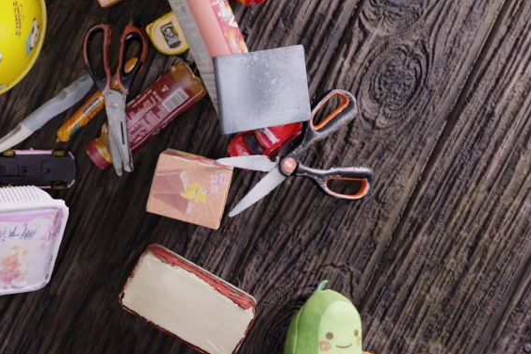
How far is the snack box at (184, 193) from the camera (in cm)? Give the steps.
Edge pixels: (152, 178), (227, 198)
Actual span ≈ 10.0 cm
Span in the image = √((227 − 152)² + (198 − 178)²) = 78 px
Focal length ≈ 860 px
Depth = focal length × actual span ÷ span in the image = 860 × 10.0 ÷ 78 = 110.3 cm
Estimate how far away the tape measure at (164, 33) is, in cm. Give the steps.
Edge pixels: (159, 16), (179, 54)
Actual span ≈ 5.7 cm
Span in the image = √((179 − 159)² + (54 − 16)²) = 43 px
Depth = focal length × actual span ÷ span in the image = 860 × 5.7 ÷ 43 = 114.0 cm
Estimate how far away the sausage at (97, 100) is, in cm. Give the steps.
Edge pixels: (57, 141), (139, 61)
Actual span ≈ 15.5 cm
Span in the image = √((139 − 57)² + (141 − 61)²) = 115 px
Depth = focal length × actual span ÷ span in the image = 860 × 15.5 ÷ 115 = 115.9 cm
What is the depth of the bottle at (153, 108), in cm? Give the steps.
Edge pixels: (93, 161), (196, 74)
Actual span ≈ 17.8 cm
Span in the image = √((196 − 93)² + (161 − 74)²) = 135 px
Depth = focal length × actual span ÷ span in the image = 860 × 17.8 ÷ 135 = 113.4 cm
